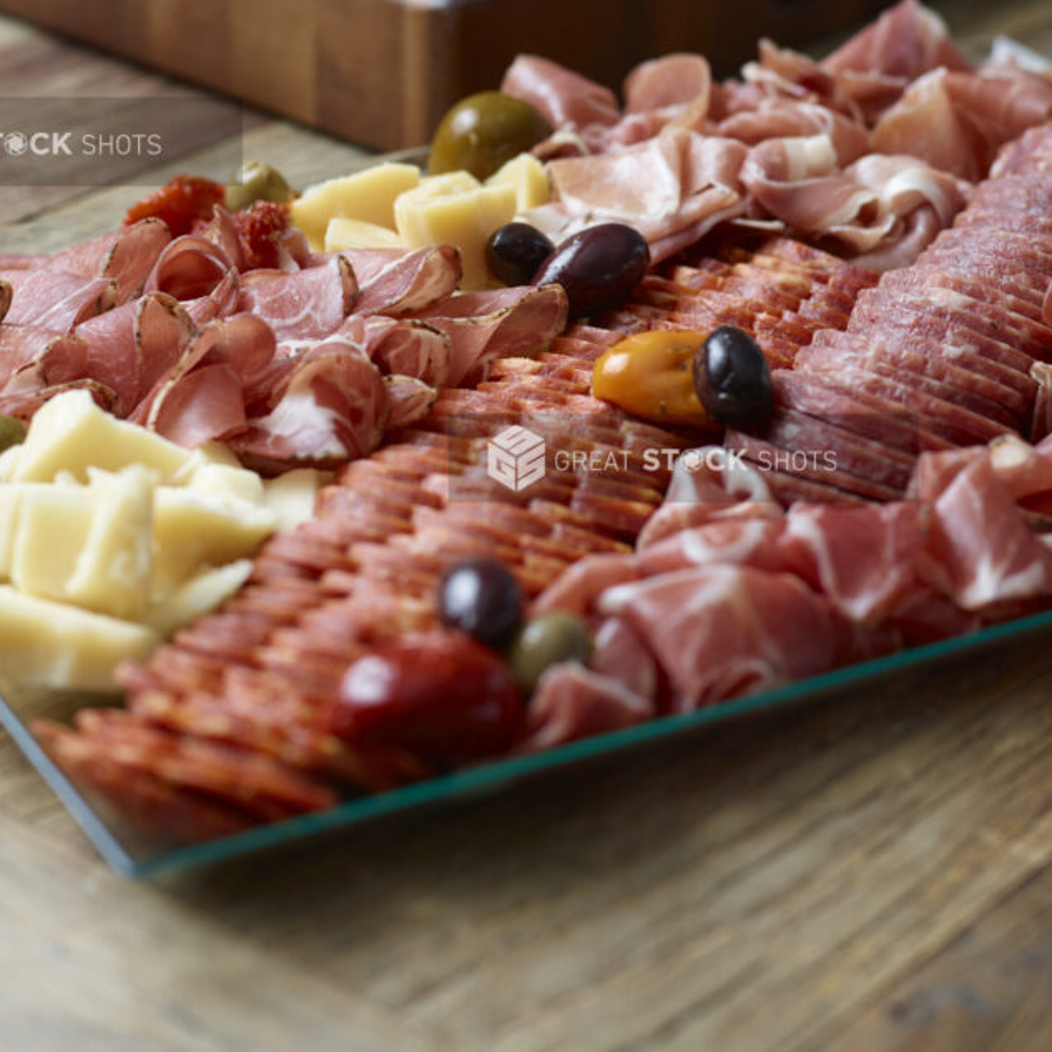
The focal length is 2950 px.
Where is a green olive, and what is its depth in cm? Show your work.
Pixel: (484, 133)
Opposite edges: (431, 155), (539, 112)
Size in the image = √((539 − 431)² + (155 − 112)²) = 116 px
True size ≈ 2.8 cm
Depth = focal length × true size / size in the image = 2950 × 2.8 / 116 = 71.2 cm
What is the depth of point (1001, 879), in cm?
51.2
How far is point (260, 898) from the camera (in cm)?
50.3
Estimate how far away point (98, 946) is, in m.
0.494
